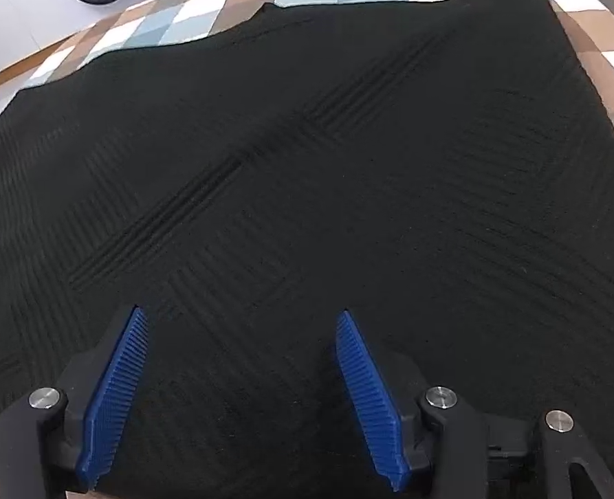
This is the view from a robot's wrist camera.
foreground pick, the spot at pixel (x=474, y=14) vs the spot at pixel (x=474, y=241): The spot at pixel (x=474, y=241)
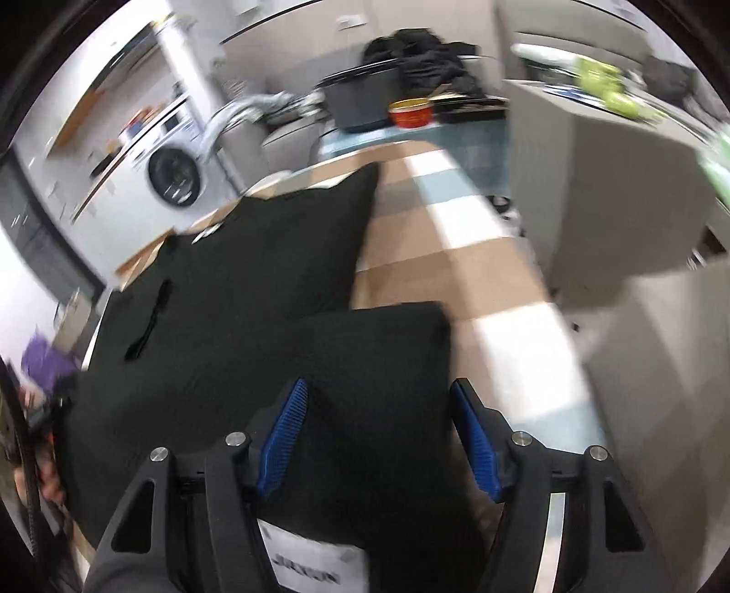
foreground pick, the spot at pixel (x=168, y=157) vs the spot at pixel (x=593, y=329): The spot at pixel (x=593, y=329)
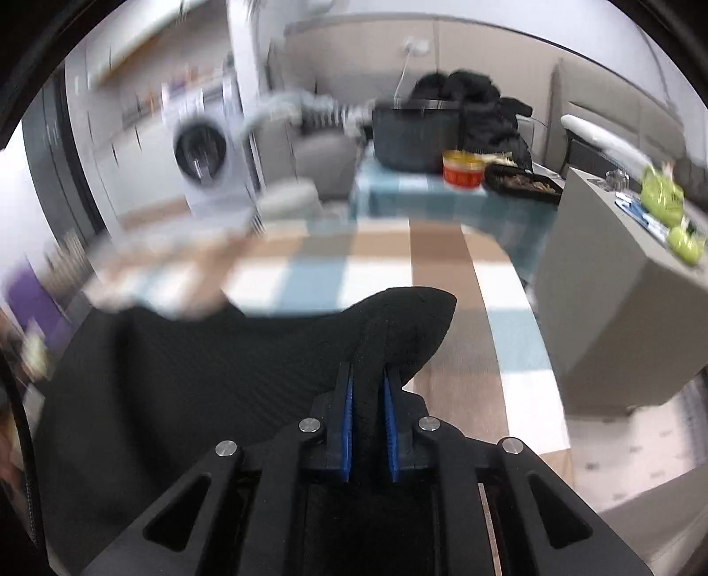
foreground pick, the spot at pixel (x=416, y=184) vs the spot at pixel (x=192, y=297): The spot at pixel (x=192, y=297)
